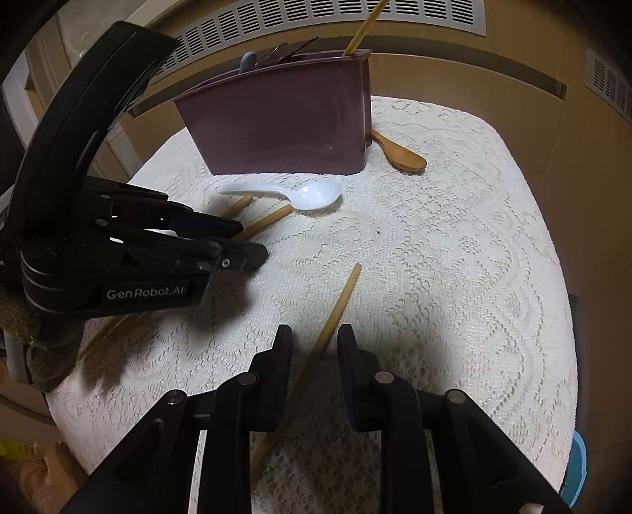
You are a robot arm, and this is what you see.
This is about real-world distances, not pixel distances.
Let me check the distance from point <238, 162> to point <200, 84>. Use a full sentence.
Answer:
Point <200, 84> lies at a distance from point <238, 162> of about 11.5 cm.
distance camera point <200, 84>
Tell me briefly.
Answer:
Point <200, 84> lies at roughly 19.3 cm from the camera.
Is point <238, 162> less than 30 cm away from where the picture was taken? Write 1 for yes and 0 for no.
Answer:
1
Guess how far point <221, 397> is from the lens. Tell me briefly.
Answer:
The camera sees point <221, 397> at a depth of 6.4 cm.
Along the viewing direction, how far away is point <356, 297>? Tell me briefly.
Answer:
Along the camera's viewing axis, point <356, 297> is 13.7 cm out.
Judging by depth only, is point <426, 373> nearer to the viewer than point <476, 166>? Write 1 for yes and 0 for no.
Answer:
1
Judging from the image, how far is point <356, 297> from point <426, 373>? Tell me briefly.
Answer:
The Euclidean distance from point <356, 297> to point <426, 373> measures 5.8 cm.
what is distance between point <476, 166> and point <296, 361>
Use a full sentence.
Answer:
The direct distance between point <476, 166> and point <296, 361> works out to 23.6 cm.
